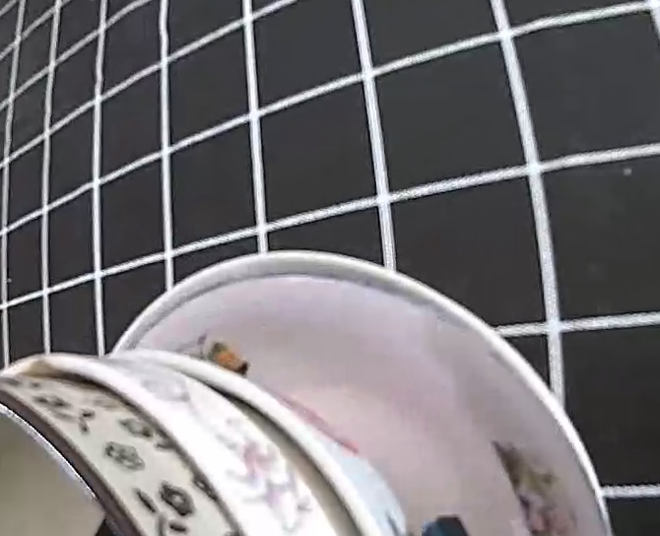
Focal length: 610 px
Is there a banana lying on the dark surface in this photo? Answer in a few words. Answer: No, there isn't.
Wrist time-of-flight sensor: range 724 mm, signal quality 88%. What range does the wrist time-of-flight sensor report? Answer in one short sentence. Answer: The sensor reports a range of 724 mm.
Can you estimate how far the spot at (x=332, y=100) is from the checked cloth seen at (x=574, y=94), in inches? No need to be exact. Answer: 3 in
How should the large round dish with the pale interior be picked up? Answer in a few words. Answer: Gently by its rim, kept level.
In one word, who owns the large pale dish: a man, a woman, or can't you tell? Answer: Unknown
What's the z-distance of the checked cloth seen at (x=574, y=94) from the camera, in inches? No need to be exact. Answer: 6 in
